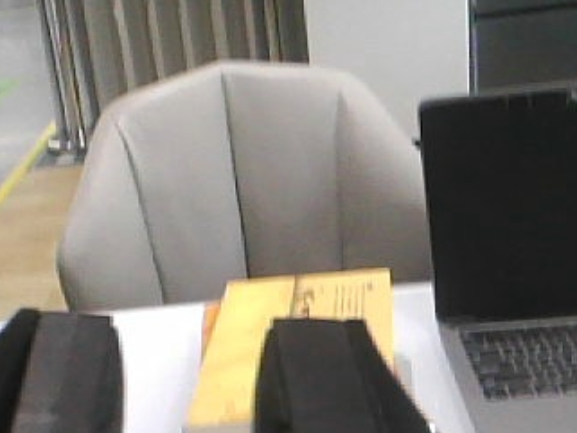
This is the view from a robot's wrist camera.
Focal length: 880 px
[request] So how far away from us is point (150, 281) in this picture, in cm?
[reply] Somewhere near 112.5 centimeters.
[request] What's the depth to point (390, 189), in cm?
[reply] Somewhere near 108.0 centimeters.
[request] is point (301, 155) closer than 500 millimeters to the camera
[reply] No
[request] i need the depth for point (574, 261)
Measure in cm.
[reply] It's roughly 79.8 centimeters from the lens.
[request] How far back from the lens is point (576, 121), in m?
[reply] The camera is 0.765 meters from point (576, 121).
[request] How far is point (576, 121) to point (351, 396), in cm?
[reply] I'd say 71.3 centimeters.
